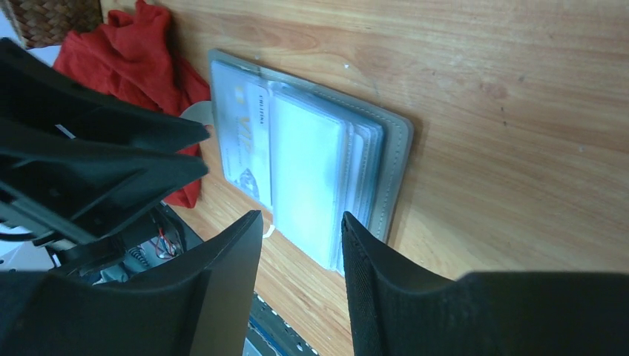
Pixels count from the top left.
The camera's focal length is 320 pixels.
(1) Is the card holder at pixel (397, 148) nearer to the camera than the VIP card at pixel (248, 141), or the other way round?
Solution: The card holder
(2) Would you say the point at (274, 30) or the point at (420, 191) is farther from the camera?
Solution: The point at (274, 30)
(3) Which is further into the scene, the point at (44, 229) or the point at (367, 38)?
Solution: The point at (44, 229)
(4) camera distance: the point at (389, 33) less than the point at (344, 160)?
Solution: Yes
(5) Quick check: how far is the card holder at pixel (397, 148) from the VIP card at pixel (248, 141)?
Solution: 110 mm
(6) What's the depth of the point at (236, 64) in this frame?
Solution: 200 mm
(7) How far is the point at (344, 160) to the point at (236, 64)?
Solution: 102 mm
